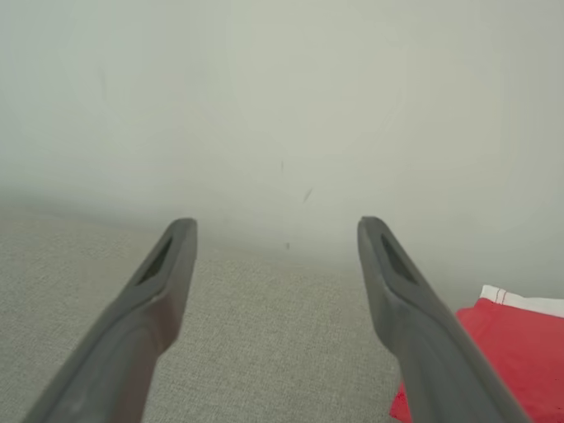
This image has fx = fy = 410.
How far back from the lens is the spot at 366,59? About 37.7 cm.
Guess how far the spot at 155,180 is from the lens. About 55.9 cm.
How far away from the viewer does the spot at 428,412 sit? About 6.6 cm.
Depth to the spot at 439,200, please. About 44.4 cm.
